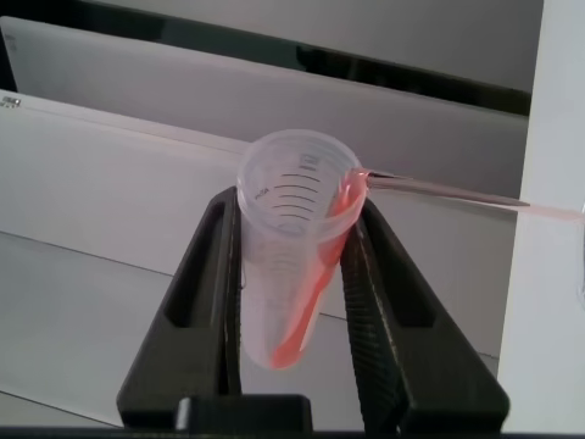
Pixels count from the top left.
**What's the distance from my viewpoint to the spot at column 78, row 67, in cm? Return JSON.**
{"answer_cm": 99.0}

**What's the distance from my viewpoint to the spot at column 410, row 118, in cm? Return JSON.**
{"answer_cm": 99.5}

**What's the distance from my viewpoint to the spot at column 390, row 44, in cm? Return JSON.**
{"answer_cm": 136.5}

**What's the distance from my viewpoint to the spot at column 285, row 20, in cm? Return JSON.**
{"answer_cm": 134.0}

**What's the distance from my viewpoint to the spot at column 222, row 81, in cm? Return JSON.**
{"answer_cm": 98.4}

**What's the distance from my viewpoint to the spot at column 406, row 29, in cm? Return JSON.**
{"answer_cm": 135.3}

